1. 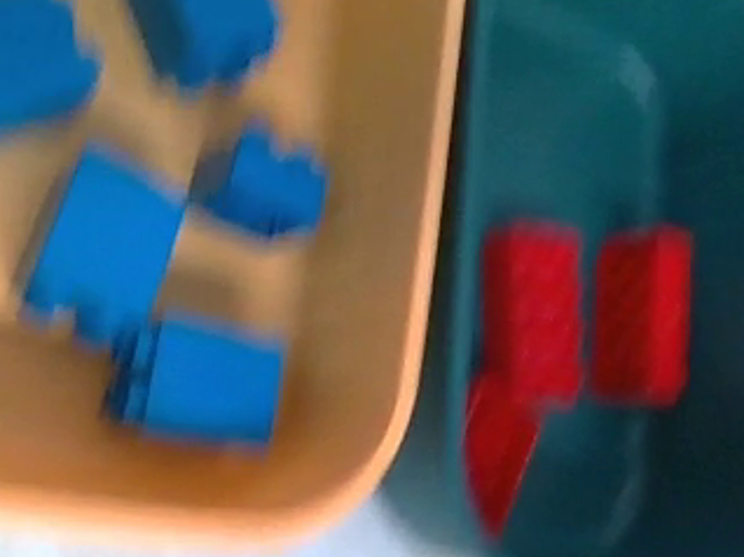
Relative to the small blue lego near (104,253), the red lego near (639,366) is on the right in the image.
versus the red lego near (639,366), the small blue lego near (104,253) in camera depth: closer
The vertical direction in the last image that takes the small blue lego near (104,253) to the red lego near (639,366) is down.
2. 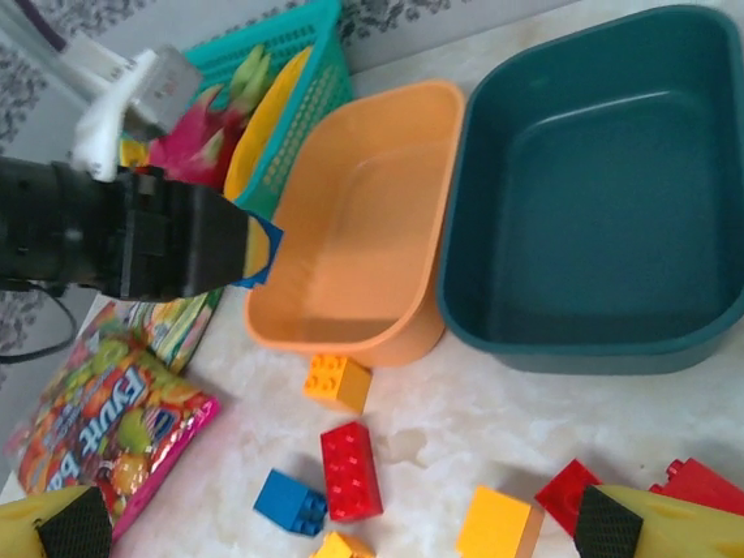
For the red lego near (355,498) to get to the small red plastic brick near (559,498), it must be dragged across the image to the right.
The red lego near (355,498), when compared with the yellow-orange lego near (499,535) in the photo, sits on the left.
